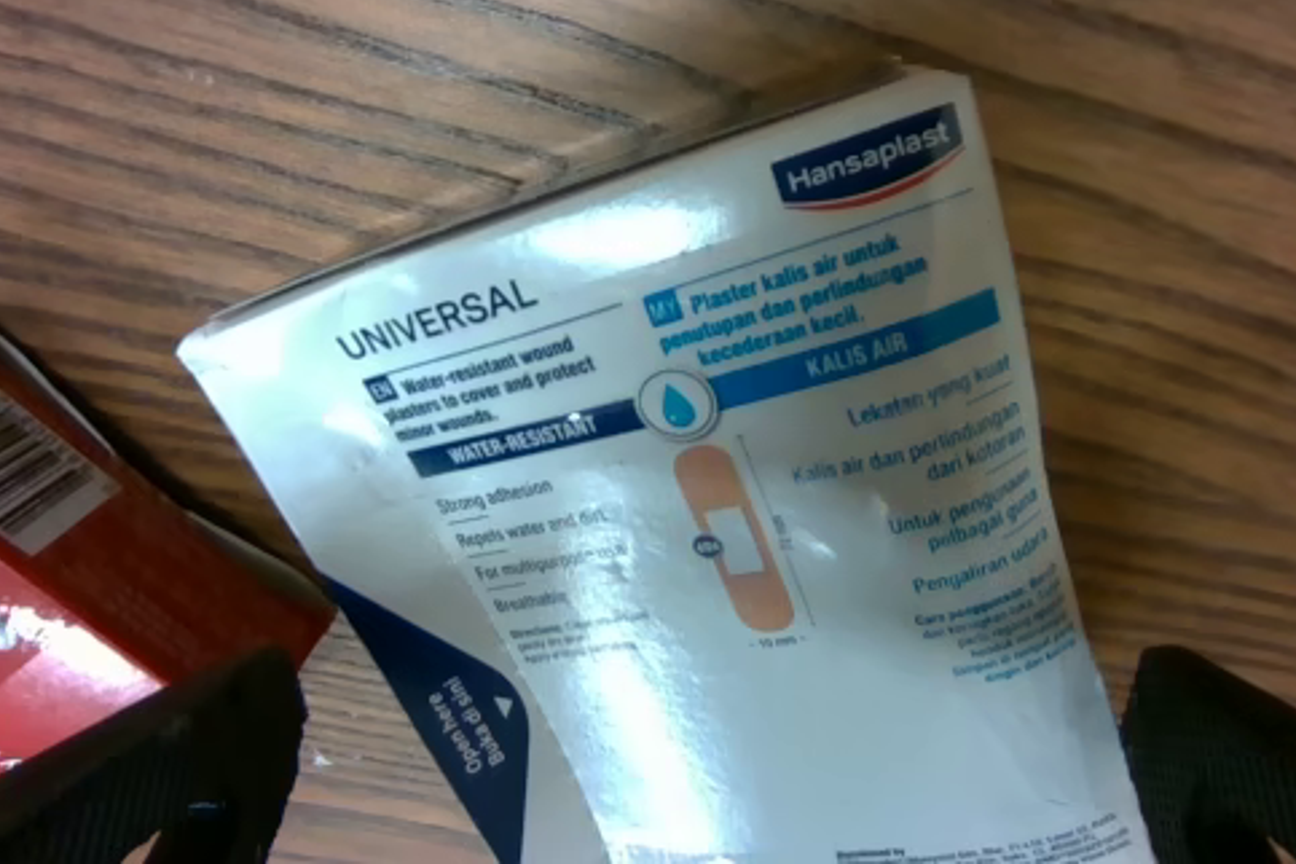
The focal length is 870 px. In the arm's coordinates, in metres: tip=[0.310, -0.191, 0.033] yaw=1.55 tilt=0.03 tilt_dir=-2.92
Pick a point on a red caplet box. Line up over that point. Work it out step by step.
Red caplet box: pixel (49, 594)
Going straight down, the gripper lands at: (699, 675)
Offset right in the image ≈ -0.080 m
Offset up in the image ≈ 0.003 m
Image right, in the arm's axes = (cos(yaw), sin(yaw)) = (cos(1.55), sin(1.55)) = (0.021, 1.000)
Image up, in the arm's axes = (-sin(yaw), cos(yaw)) = (-1.000, 0.021)
Move = offset right · image right + offset up · image up = -0.080 · (0.021, 1.000) + 0.003 · (-1.000, 0.021) = (-0.005, -0.080) m
New position = tip + move = (0.310, -0.191) + (-0.005, -0.080) = (0.305, -0.271) m
Length of the move = √((-0.005)² + (-0.080)²) = 0.080 m
Lined up to begin with (within 0.02 m)? 0.080 ≥ 0.02, so no
